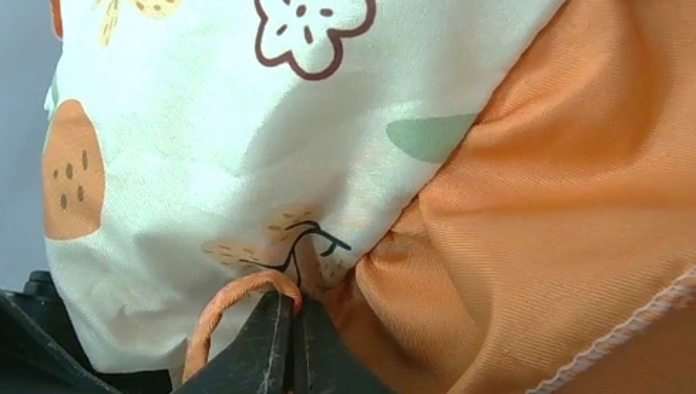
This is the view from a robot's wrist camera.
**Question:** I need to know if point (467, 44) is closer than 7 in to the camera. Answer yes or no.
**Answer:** yes

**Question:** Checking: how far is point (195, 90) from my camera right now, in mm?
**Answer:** Roughly 113 mm from the viewpoint.

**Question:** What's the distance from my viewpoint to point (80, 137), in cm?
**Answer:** Roughly 13.2 cm from the viewpoint.

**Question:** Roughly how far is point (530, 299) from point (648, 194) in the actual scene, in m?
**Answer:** About 0.025 m, straight-line.

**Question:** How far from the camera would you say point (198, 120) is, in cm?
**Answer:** It's about 11.4 cm away.

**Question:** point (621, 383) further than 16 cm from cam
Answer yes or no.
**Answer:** no

